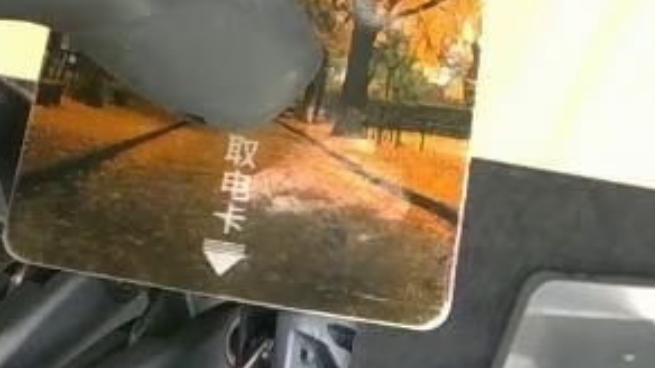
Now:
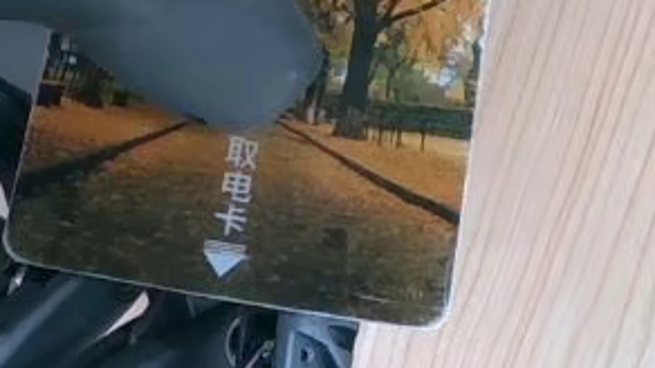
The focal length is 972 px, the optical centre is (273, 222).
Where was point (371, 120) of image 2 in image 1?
moved
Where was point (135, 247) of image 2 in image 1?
moved
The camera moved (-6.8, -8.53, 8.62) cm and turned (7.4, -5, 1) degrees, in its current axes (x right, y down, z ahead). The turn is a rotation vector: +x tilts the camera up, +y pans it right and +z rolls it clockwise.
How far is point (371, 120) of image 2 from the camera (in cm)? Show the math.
Match in image 1: it moved, so can't triangulate
Depth by eye ≈ 12.8 cm
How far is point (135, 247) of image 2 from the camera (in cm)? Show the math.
Match in image 1: it moved, so can't triangulate
Depth by eye ≈ 12.5 cm
